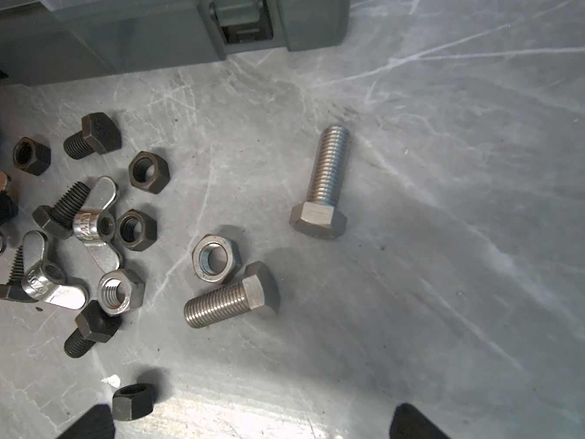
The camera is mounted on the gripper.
Seen from the camera, which direction should I sweep my arm to get from the long silver screw at pixel x=317, y=218 over to the black hex nut at pixel x=31, y=153: right or left?
Answer: left
Suppose a lens blur is added that grows stronger with distance from the camera. Which of the long silver screw at pixel x=317, y=218 or the black hex nut at pixel x=31, y=153 would be less blurred?
Answer: the long silver screw
Counting items across the picture from one side, which side, right or left, should you count from for the black hex nut at pixel x=31, y=153 to be counted after the long silver screw at pixel x=317, y=218?
Answer: right
